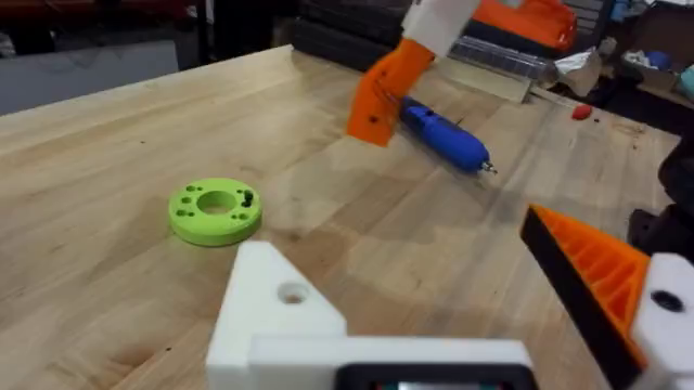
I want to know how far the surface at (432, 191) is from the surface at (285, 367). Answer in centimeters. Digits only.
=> 43.4
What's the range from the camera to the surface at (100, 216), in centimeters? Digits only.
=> 38.2
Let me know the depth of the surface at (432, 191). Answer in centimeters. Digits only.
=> 50.2
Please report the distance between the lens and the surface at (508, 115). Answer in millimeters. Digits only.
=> 737
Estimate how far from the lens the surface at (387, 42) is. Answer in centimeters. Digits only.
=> 75.4
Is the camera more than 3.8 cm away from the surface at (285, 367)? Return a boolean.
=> true
